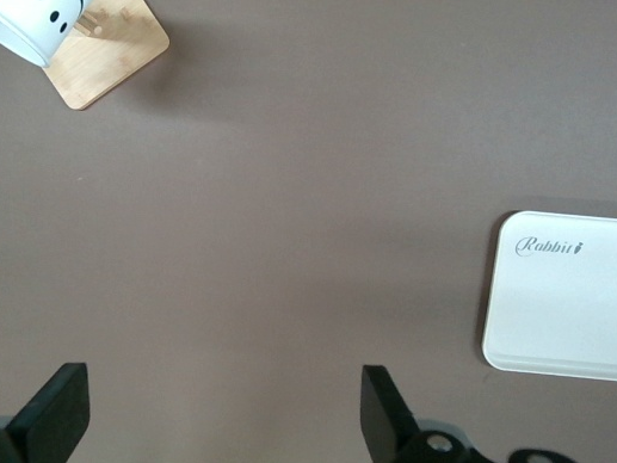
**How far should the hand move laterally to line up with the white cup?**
153mm left

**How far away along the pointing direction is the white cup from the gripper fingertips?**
about 182mm

